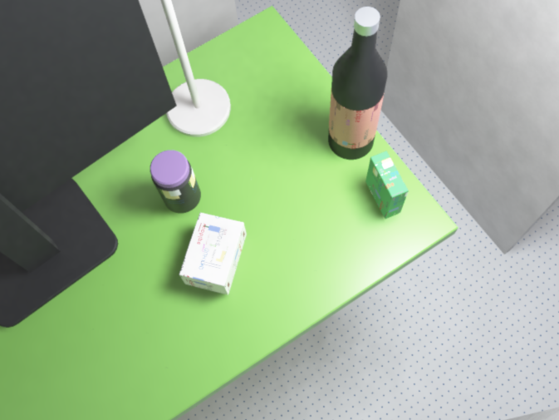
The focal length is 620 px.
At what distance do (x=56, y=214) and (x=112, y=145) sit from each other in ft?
0.588

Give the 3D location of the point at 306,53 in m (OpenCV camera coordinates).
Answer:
(0.047, -0.276, 1.096)

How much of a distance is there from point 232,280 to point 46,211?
0.324 metres

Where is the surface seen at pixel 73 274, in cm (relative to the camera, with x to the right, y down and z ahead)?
(-31.8, 10.0, 94.5)

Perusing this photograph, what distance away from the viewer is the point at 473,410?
4.895 feet

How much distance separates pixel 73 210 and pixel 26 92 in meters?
0.313

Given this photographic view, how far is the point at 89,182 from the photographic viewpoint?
1016 millimetres

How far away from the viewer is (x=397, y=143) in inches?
70.10

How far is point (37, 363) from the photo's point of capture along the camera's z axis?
90.5cm

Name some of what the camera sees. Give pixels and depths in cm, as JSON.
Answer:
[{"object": "box", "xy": [386, 185], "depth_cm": 89.8}, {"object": "bottle", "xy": [357, 91], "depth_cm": 83.5}, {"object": "jar", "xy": [175, 181], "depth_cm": 88.7}, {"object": "monitor", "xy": [35, 124], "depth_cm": 75.4}]

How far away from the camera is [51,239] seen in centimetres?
96.2

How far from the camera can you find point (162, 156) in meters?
0.903

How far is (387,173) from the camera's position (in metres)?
0.905

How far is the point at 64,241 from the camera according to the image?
3.172ft

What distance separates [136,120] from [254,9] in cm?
122.4
